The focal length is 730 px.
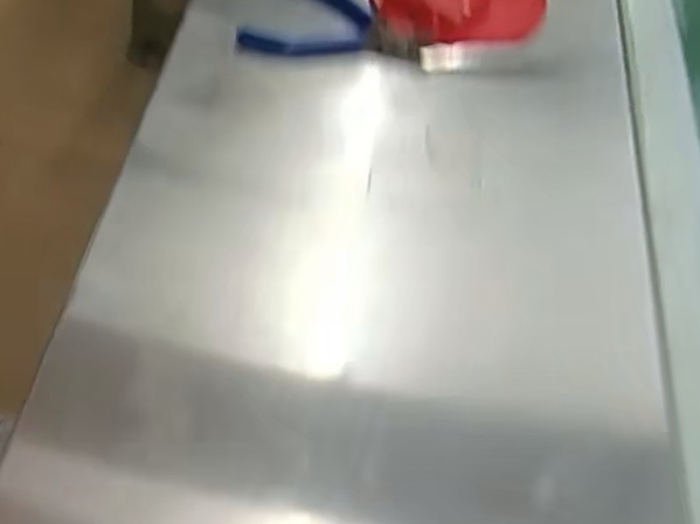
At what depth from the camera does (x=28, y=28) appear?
1.52 metres

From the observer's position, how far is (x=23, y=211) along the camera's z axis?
48.55 inches

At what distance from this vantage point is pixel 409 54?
0.48 metres

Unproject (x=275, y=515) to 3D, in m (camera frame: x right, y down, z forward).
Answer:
(-0.172, 0.567, 1.656)

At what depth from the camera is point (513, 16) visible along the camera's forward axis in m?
0.50

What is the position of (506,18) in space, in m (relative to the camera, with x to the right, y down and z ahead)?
(0.104, -0.165, 0.499)

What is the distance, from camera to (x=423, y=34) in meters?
0.48

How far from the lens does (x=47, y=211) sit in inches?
48.79

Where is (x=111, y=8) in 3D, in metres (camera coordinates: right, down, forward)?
(-0.512, -0.545, 1.486)

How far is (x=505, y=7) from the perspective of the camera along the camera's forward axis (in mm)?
498

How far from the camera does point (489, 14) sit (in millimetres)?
491

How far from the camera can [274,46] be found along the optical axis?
472 mm
